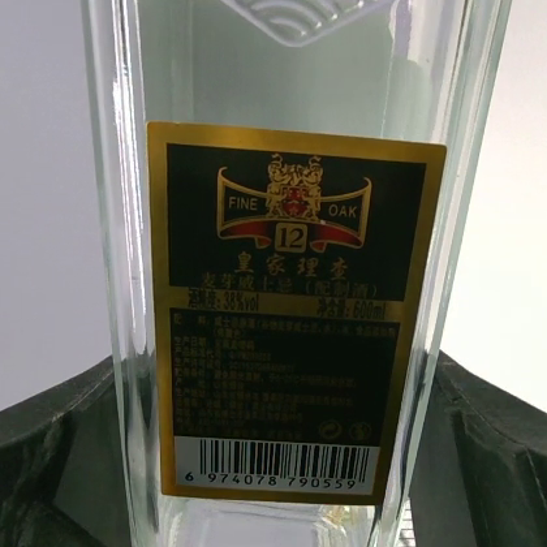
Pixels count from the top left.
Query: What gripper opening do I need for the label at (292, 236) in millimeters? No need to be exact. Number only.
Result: 46
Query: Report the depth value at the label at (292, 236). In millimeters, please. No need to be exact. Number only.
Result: 83
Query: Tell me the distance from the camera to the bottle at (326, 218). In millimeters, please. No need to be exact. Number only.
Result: 81
